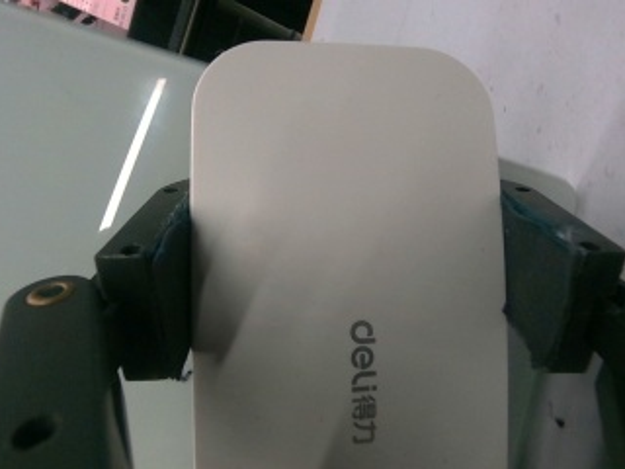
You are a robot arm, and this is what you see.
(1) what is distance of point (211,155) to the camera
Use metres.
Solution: approximately 0.08 m
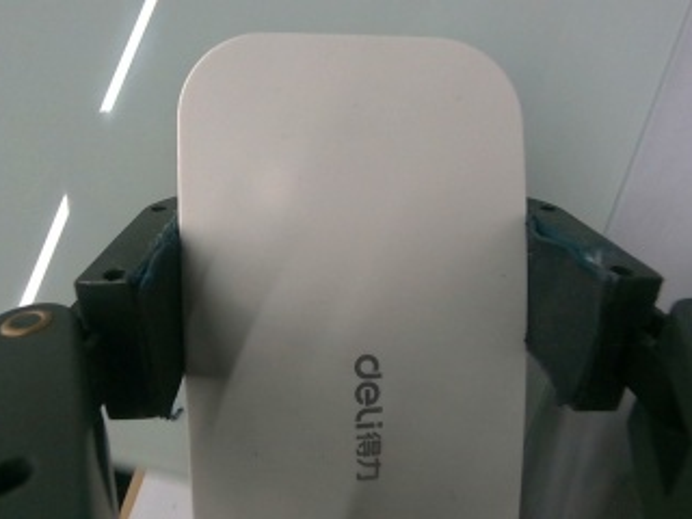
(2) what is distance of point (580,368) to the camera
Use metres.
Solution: approximately 0.07 m
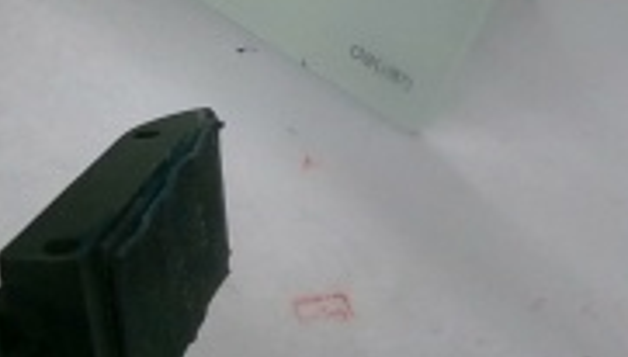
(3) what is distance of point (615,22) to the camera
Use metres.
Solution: approximately 0.29 m
